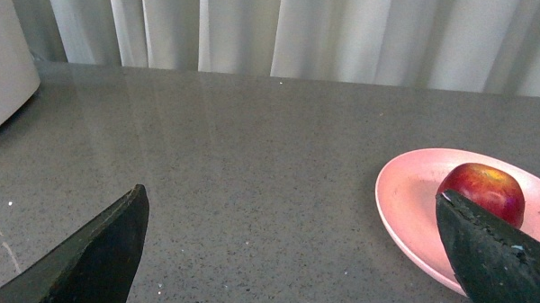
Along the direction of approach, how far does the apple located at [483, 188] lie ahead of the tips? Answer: 20.1 cm
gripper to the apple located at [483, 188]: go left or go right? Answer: right
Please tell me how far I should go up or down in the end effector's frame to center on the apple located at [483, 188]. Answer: 16.5 cm down
